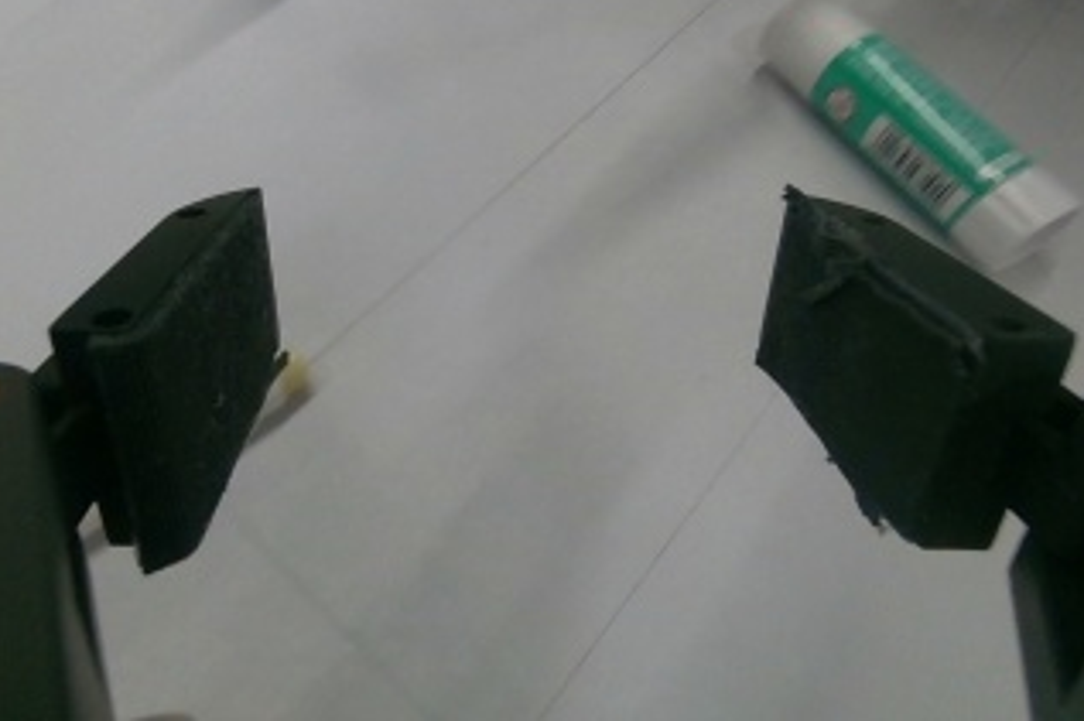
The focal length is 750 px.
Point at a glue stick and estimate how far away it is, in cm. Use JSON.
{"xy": [996, 203], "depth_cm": 18.4}
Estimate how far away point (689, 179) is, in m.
0.218
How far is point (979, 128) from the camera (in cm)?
19.2
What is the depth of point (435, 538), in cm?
16.4
